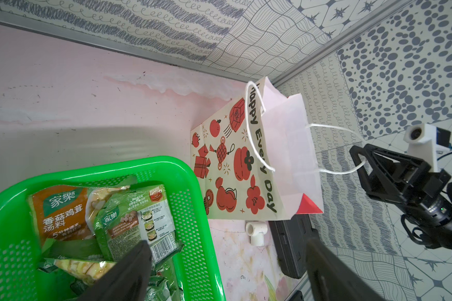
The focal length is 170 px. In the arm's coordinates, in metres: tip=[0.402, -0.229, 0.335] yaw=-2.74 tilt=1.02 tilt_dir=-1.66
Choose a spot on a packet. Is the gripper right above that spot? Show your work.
Packet: at (134, 218)
Going straight down, the gripper lands at: (130, 233)
Offset right in the image ≈ 0.000 m
Offset up in the image ≈ 0.024 m
Image right, in the arm's axes = (cos(yaw), sin(yaw)) = (cos(-2.74), sin(-2.74)) = (-0.920, -0.391)
Image up, in the arm's axes = (-sin(yaw), cos(yaw)) = (0.391, -0.920)
Move = offset right · image right + offset up · image up = 0.000 · (-0.920, -0.391) + 0.024 · (0.391, -0.920) = (0.009, -0.022) m
New position = tip + move = (0.402, -0.229) + (0.009, -0.022) = (0.411, -0.251) m
Length of the move = √(0.009² + (-0.022)²) = 0.024 m
Lined up (within 0.02 m)? 0.024 ≥ 0.02, so no
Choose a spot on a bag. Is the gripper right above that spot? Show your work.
Bag: at (253, 133)
Going straight down, the gripper lands at: (130, 233)
Offset right in the image ≈ 0.103 m
Offset up in the image ≈ 0.130 m
Image right, in the arm's axes = (cos(yaw), sin(yaw)) = (cos(-2.74), sin(-2.74)) = (-0.920, -0.391)
Image up, in the arm's axes = (-sin(yaw), cos(yaw)) = (0.391, -0.920)
Move = offset right · image right + offset up · image up = 0.103 · (-0.920, -0.391) + 0.130 · (0.391, -0.920) = (-0.044, -0.160) m
New position = tip + move = (0.402, -0.229) + (-0.044, -0.160) = (0.358, -0.389) m
Length of the move = √((-0.044)² + (-0.160)²) = 0.166 m
Lined up (within 0.02 m)? 0.166 ≥ 0.02, so no
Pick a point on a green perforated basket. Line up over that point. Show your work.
Green perforated basket: at (44, 288)
Going straight down, the gripper lands at: (130, 233)
Offset right in the image ≈ -0.094 m
Offset up in the image ≈ -0.065 m
Image right, in the arm's axes = (cos(yaw), sin(yaw)) = (cos(-2.74), sin(-2.74)) = (-0.920, -0.391)
Image up, in the arm's axes = (-sin(yaw), cos(yaw)) = (0.391, -0.920)
Move = offset right · image right + offset up · image up = -0.094 · (-0.920, -0.391) + (-0.065) · (0.391, -0.920) = (0.061, 0.097) m
New position = tip + move = (0.402, -0.229) + (0.061, 0.097) = (0.463, -0.132) m
Length of the move = √(0.061² + 0.097²) = 0.115 m
Lined up to begin with (within 0.02 m)? 0.115 ≥ 0.02, so no
